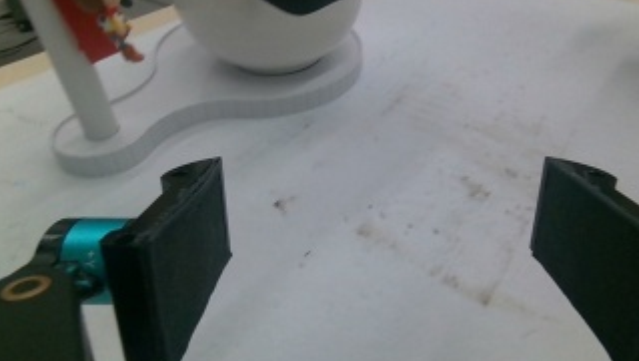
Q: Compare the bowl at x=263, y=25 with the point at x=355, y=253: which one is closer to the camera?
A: The point at x=355, y=253
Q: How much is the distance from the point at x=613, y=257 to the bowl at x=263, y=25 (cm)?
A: Around 24.5 cm
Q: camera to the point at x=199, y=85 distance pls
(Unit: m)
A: Around 0.319 m
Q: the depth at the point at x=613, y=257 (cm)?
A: Around 7.8 cm
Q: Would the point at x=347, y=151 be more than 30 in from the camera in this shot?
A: No
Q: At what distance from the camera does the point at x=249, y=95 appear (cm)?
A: Around 31.0 cm
